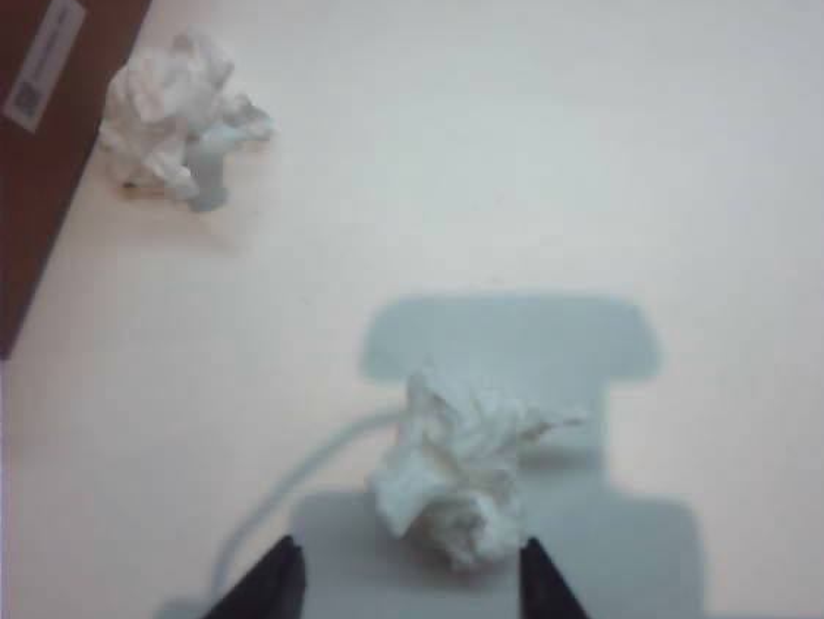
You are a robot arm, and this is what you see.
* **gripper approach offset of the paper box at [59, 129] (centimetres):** 13.7
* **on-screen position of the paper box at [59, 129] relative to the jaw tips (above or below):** above
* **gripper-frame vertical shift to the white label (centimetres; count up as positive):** +4.1
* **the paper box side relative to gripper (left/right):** left
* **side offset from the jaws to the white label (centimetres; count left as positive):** +11.9
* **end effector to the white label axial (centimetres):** 13.6
